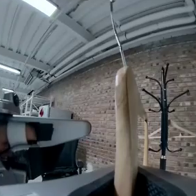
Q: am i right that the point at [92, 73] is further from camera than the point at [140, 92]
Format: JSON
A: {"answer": true}
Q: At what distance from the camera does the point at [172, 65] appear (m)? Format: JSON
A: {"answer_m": 1.08}
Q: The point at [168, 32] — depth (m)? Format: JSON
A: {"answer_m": 1.10}
